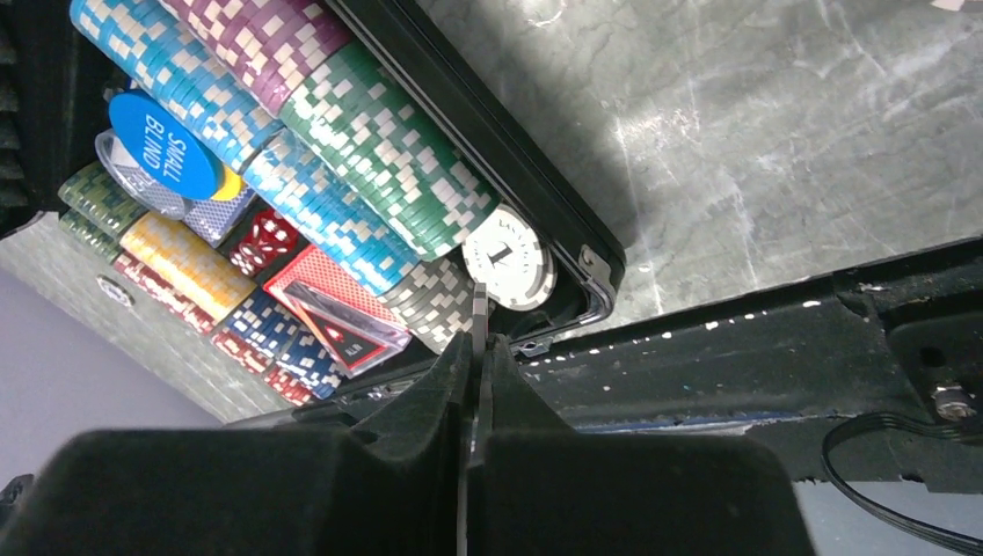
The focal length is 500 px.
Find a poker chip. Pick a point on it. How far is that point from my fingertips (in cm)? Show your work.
Where the fingertips would meet: at (481, 338), depth ≈ 14.9 cm
Poker chip: at (352, 115), depth ≈ 14.8 cm
Forward = object depth - fingertip depth = 14.8 - 14.9 = -0.1 cm
Right of the fingertips ≈ -3.8 cm
Down from the fingertips ≈ -6.6 cm
Distance = sqrt(forward^2 + right^2 + down^2) = sqrt((-0.1)^2 + (-3.8)^2 + (-6.6)^2) = 7.6 cm
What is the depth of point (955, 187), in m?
0.14
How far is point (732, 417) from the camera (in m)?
0.24
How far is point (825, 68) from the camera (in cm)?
13.0
